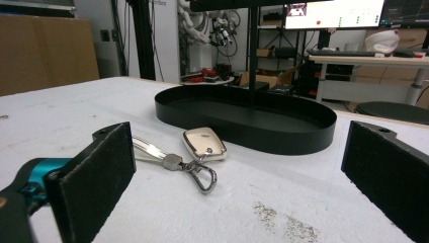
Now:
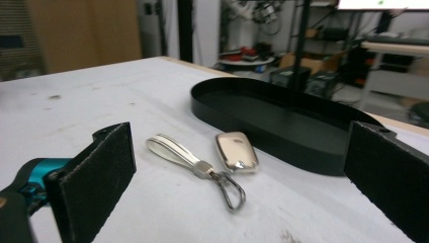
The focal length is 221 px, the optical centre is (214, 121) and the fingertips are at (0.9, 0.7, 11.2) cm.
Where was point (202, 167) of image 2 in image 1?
[171, 159]
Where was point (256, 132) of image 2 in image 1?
[223, 125]
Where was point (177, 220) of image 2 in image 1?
[150, 207]
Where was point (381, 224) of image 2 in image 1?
[339, 184]
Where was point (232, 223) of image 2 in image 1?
[205, 203]
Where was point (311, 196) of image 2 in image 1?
[278, 173]
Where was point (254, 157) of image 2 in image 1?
[222, 146]
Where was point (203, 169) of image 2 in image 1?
[173, 161]
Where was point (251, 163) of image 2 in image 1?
[219, 151]
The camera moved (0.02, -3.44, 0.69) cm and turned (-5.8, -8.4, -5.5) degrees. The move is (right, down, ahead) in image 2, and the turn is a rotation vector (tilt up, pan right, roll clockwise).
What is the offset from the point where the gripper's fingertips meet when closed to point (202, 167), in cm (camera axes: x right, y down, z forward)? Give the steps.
Same point in image 1: (171, 159)
Lens distortion: small
With the camera's turn undone = (171, 159) rotated by (5.8, 8.4, 5.5) degrees = (202, 133)
Disparity in y = 133 − 167 = -34 px
Pixels from centre = 133 − 121 = 12 px
Depth = (focal length × move down − pixels from centre × move ahead) / disparity = (221 × (-3.44) − 12 × 0.69) / (-34) = (-760.24 − 8.28) / (-34) = -768.52 / (-34) = 22.6 cm
Right of the camera = (x − centre x) × depth / focal length = (202 − 214) × 22.6 / 221 = -1.2 cm
Down from the camera = (y − centre y) × depth / focal length = (167 − 121) × 22.6 / 221 = 4.7 cm
Offset = (right, down, depth) − fingertips = (-1.2, 4.7, 22.6) − (0.9, 0.7, 11.2) = (-2.1, 4.0, 11.4) cm
Would the fingertips close on that exact spot? no
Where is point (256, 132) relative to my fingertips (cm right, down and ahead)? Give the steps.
Same point in image 1: (223, 125)
Lens distortion: small
With the camera's turn undone = (223, 125) rotated by (5.8, 8.4, 5.5) degrees = (257, 105)
Disparity in y = 105 − 132 = -27 px
Pixels from centre = 105 − 121 = -16 px
Depth = (focal length × move down − pixels from centre × move ahead) / disparity = (221 × (-3.44) − (-16) × 0.69) / (-27) = (-760.24 − (-11.04)) / (-27) = -749.2 / (-27) = 27.7 cm
Right of the camera = (x − centre x) × depth / focal length = (256 − 214) × 27.7 / 221 = 5.3 cm
Down from the camera = (y − centre y) × depth / focal length = (132 − 121) × 27.7 / 221 = 1.4 cm
Offset = (right, down, depth) − fingertips = (5.3, 1.4, 27.7) − (0.9, 0.7, 11.2) = (4.4, 0.7, 16.5) cm
Would the fingertips close on that exact spot? no
